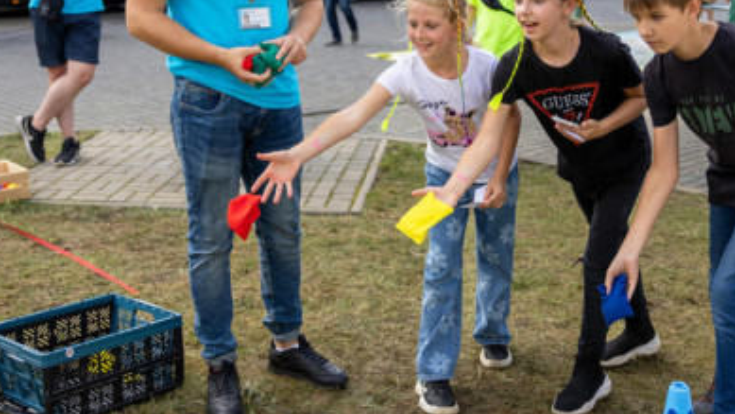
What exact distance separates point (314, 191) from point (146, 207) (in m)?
1.09

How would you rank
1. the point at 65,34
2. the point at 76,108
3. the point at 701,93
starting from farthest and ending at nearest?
the point at 76,108
the point at 65,34
the point at 701,93

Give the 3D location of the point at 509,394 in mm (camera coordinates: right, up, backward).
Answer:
(530, -697, -3688)

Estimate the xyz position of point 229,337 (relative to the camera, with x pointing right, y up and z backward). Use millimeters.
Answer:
(-494, -465, -3520)

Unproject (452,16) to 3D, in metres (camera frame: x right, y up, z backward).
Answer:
(0.29, 0.65, -3.31)

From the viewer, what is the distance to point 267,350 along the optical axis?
405cm

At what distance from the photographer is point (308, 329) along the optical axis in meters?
4.23

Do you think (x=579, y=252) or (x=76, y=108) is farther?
(x=76, y=108)

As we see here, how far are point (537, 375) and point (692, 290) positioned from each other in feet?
4.14

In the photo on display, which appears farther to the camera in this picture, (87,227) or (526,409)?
(87,227)

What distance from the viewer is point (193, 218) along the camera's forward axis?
3.36 meters

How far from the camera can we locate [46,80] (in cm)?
1184

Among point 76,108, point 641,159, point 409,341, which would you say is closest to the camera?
point 641,159

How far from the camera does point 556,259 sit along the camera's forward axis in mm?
5121

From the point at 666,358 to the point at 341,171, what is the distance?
3.36 m

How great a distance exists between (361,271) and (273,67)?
1.97m

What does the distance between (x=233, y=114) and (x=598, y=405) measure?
169 centimetres

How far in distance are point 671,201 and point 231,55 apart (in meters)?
3.99

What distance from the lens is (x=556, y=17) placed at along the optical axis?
10.4 feet

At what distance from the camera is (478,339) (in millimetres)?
3899

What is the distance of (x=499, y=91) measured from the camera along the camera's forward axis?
10.9 feet

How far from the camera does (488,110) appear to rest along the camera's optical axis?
3.31 m
